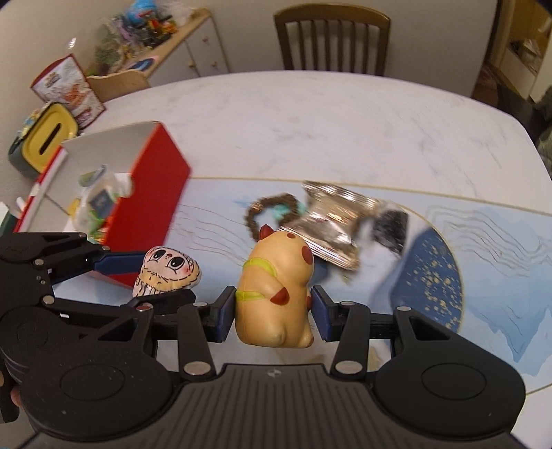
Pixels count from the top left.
The distance between the lens and the spot at pixel 318,269 is 29 centimetres.
The distance from the spot at pixel 82,129 to the spot at pixel 252,383 is 82 centimetres.
The distance from the spot at pixel 241,80 to the spot at pixel 107,47 is 66 centimetres.
Comparing how far the spot at pixel 82,129 and the spot at pixel 223,19 are from the camera, the nearer is the spot at pixel 82,129.
Between the spot at pixel 107,47 and the spot at pixel 241,80, the one lying at greater depth is the spot at pixel 107,47.
The spot at pixel 204,107 lies at roughly 47 centimetres from the camera.
Seen from the camera, the spot at pixel 252,383 lies at a depth of 5 centimetres.
The spot at pixel 204,107 lies at a distance from the spot at pixel 318,269 of about 40 centimetres.
